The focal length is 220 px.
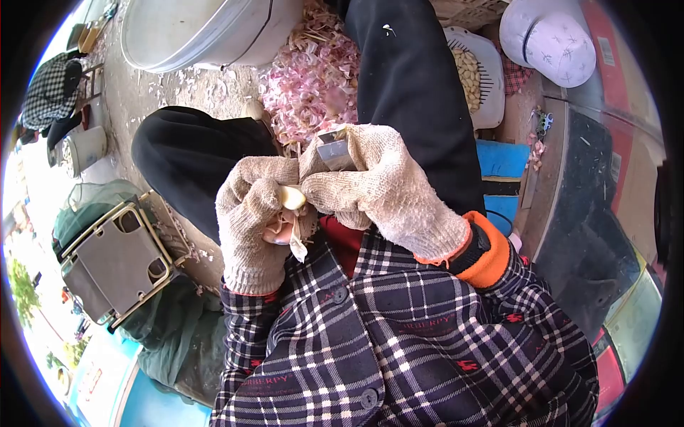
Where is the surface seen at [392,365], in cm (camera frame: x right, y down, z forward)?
(3.5, 9.5, 11.3)

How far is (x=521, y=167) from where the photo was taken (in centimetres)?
37.5

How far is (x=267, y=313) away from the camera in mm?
223

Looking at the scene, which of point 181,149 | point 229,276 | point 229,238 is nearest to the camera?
point 229,238

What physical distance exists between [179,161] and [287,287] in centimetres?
20.9

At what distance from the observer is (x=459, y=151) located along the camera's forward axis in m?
0.217

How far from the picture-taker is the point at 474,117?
48.9 centimetres

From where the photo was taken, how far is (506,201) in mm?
437

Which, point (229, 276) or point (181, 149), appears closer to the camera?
point (229, 276)

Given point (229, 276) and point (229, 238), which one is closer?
point (229, 238)

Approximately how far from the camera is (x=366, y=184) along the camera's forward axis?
126mm

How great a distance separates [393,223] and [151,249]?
1.284 metres

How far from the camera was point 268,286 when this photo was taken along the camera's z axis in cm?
20.7

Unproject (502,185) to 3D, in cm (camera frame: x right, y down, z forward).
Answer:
(39.6, -7.3, 41.2)

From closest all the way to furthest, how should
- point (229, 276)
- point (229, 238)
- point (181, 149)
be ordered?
point (229, 238), point (229, 276), point (181, 149)

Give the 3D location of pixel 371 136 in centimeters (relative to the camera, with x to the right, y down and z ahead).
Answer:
(2.3, -5.4, 13.9)

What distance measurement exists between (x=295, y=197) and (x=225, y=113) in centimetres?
62.3

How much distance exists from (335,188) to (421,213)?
5.9 centimetres

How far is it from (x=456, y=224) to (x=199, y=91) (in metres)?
0.811

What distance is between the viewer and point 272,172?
0.472ft

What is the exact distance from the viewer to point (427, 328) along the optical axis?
5.67 inches

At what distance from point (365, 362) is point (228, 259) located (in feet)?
0.450
